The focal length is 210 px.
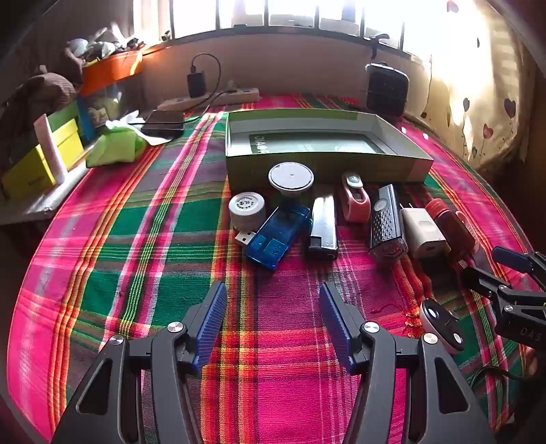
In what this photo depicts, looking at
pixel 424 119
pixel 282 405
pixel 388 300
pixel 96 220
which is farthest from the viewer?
pixel 424 119

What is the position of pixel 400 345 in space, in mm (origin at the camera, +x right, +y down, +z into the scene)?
(51, 45, 64)

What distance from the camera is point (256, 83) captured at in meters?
0.501

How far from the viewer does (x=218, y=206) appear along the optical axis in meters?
0.177

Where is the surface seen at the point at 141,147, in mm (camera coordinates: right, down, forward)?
(-193, -124, 248)

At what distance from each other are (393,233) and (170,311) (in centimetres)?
15.4

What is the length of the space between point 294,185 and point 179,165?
160 mm

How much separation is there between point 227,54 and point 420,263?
2.143ft

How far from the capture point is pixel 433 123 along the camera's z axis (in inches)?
18.84

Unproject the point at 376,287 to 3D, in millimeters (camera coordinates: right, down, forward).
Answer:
(70, 37, 126)

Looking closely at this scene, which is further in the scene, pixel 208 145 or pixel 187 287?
pixel 208 145

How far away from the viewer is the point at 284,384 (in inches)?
3.51

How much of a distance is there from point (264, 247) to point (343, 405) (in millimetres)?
108

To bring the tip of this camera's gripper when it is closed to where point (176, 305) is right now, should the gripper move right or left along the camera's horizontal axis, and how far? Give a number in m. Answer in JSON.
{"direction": "left", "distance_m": 0.061}

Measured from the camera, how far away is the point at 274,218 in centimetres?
14.4

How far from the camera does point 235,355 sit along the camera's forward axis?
100mm

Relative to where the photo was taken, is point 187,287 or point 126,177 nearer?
point 187,287

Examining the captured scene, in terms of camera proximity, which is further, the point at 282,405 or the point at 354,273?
the point at 354,273

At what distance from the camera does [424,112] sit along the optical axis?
477 mm

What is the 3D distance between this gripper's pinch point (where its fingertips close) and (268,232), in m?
0.036

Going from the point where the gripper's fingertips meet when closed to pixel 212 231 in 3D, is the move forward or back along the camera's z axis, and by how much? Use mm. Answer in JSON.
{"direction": "forward", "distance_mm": 30}

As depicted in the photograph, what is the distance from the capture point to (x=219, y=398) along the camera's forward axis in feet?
0.270

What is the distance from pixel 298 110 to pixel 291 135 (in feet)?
0.141

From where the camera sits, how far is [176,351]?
2.52 inches

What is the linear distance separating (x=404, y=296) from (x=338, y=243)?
0.062 meters

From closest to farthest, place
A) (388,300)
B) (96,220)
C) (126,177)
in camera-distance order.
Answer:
(388,300) → (96,220) → (126,177)

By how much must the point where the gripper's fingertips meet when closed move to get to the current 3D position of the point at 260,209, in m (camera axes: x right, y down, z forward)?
(-0.008, -0.051, 0.019)
